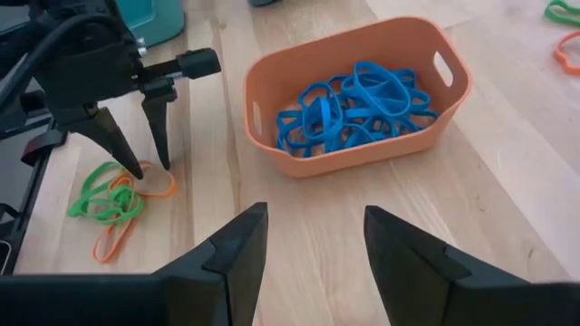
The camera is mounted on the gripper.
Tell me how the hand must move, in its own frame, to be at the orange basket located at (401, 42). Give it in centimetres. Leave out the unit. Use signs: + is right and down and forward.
8.2, -6.6, 17.0

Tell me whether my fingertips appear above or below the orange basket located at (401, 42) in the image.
below

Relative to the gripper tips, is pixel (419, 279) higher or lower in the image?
lower

